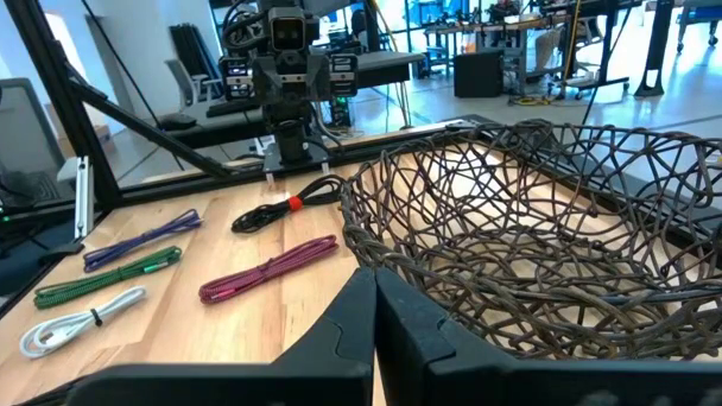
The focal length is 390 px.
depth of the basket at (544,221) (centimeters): 44.7
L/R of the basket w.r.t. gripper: right
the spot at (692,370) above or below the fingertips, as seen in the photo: below
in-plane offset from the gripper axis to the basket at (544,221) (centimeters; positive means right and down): 22.8, 10.7
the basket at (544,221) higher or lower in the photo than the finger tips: higher
